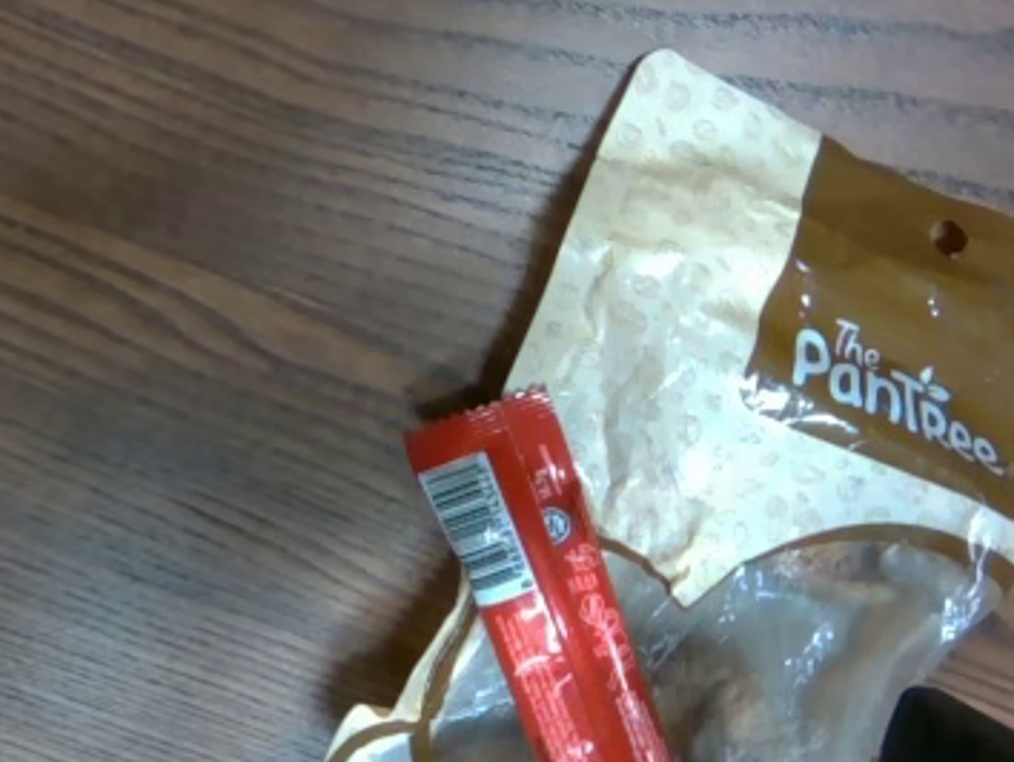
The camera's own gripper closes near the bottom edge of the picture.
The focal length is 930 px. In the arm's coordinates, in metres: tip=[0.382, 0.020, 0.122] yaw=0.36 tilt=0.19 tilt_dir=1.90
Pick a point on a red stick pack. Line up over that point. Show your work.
Red stick pack: at (491, 456)
Going straight down, the gripper lands at: (364, 415)
Offset right in the image ≈ 0.027 m
Offset up in the image ≈ -0.004 m
Image right, in the arm's axes = (cos(yaw), sin(yaw)) = (cos(0.36), sin(0.36)) = (0.936, 0.352)
Image up, in the arm's axes = (-sin(yaw), cos(yaw)) = (-0.352, 0.936)
Move = offset right × image right + offset up × image up = 0.027 × (0.936, 0.352) + (-0.004) × (-0.352, 0.936) = (0.027, 0.006) m
Goal = tip + move = (0.382, 0.020) + (0.027, 0.006) = (0.409, 0.026) m
Distance to move = √(0.027² + 0.006²) = 0.028 m
Already lined up (within 0.02 m)? 0.028 ≥ 0.02, so no
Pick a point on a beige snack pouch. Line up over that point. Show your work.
Beige snack pouch: at (872, 393)
Going straight down, the gripper lands at: (364, 415)
Offset right in the image ≈ 0.105 m
Offset up in the image ≈ 0.012 m
Image right, in the arm's axes = (cos(yaw), sin(yaw)) = (cos(0.36), sin(0.36)) = (0.936, 0.352)
Image up, in the arm's axes = (-sin(yaw), cos(yaw)) = (-0.352, 0.936)
Move = offset right × image right + offset up × image up = 0.105 × (0.936, 0.352) + 0.012 × (-0.352, 0.936) = (0.094, 0.048) m
Goal = tip + move = (0.382, 0.020) + (0.094, 0.048) = (0.476, 0.068) m
Distance to move = √(0.094² + 0.048²) = 0.106 m
Already lined up (within 0.02 m)? 0.106 ≥ 0.02, so no
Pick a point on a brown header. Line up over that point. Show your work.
Brown header: at (918, 313)
Going straight down, the gripper lands at: (364, 415)
Offset right in the image ≈ 0.115 m
Offset up in the image ≈ 0.028 m
Image right, in the arm's axes = (cos(yaw), sin(yaw)) = (cos(0.36), sin(0.36)) = (0.936, 0.352)
Image up, in the arm's axes = (-sin(yaw), cos(yaw)) = (-0.352, 0.936)
Move = offset right × image right + offset up × image up = 0.115 × (0.936, 0.352) + 0.028 × (-0.352, 0.936) = (0.098, 0.067) m
Goal = tip + move = (0.382, 0.020) + (0.098, 0.067) = (0.480, 0.087) m
Distance to move = √(0.098² + 0.067²) = 0.119 m
Already lined up (within 0.02 m)? 0.119 ≥ 0.02, so no
